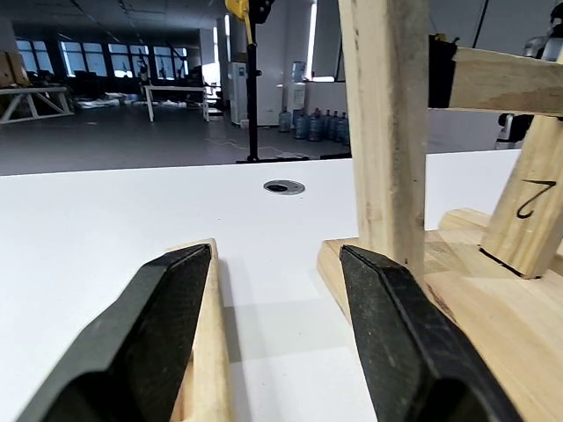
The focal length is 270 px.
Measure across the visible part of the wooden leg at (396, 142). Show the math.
True size ~ 3.4 cm
Opposite edges: (351, 142), (426, 142)
Apparent size = 426 - 351 = 75 px
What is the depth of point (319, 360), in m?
0.143
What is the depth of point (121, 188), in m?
0.337
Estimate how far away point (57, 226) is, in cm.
25.2
